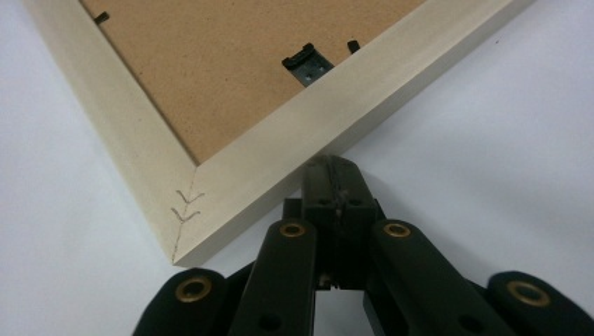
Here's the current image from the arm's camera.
what's the gap in depth from the point at column 385, row 300 to the point at column 566, row 196
Give it in mm. Digits only.
42
Kindly provide the distance between the point at column 273, row 186 and the point at column 332, row 38. Give it in mm. Digits only.
90
Checking: how far is the point at column 273, row 186 from my camera right now, in mm? Digits only.
100
How far is the point at column 380, row 164 from where the picture was taken, in mm? Digits only.
118
